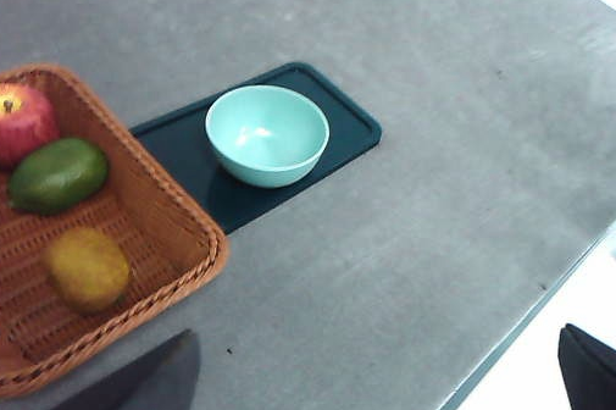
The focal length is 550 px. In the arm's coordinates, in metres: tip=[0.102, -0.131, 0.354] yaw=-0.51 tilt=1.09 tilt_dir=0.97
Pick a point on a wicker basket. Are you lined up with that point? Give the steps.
Wicker basket: at (34, 339)
Spot straight below the gripper: below the picture
Gap right in the picture ≈ -0.218 m
Gap up in the picture ≈ 0.152 m
Picture right, in the arm's axes = (cos(yaw), sin(yaw)) = (cos(-0.51), sin(-0.51)) = (0.873, -0.488)
Picture up, in the arm's axes = (-sin(yaw), cos(yaw)) = (0.488, 0.873)
Move = gap right × picture right + gap up × picture up = -0.218 × (0.873, -0.488) + 0.152 × (0.488, 0.873) = (-0.116, 0.239) m
New position = tip + move = (0.102, -0.131) + (-0.116, 0.239) = (-0.014, 0.108) m
Length of the move = √((-0.116)² + 0.239²) = 0.266 m
Lined up (within 0.02 m)? 0.266 ≥ 0.02, so no
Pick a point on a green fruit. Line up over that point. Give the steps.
Green fruit: at (59, 175)
Spot straight below the gripper: below the picture
Gap right in the picture ≈ -0.231 m
Gap up in the picture ≈ 0.275 m
Picture right, in the arm's axes = (cos(yaw), sin(yaw)) = (cos(-0.51), sin(-0.51)) = (0.873, -0.488)
Picture up, in the arm's axes = (-sin(yaw), cos(yaw)) = (0.488, 0.873)
Move = gap right × picture right + gap up × picture up = -0.231 × (0.873, -0.488) + 0.275 × (0.488, 0.873) = (-0.067, 0.353) m
New position = tip + move = (0.102, -0.131) + (-0.067, 0.353) = (0.035, 0.222) m
Length of the move = √((-0.067)² + 0.353²) = 0.359 m
Already lined up (within 0.02 m)? 0.359 ≥ 0.02, so no
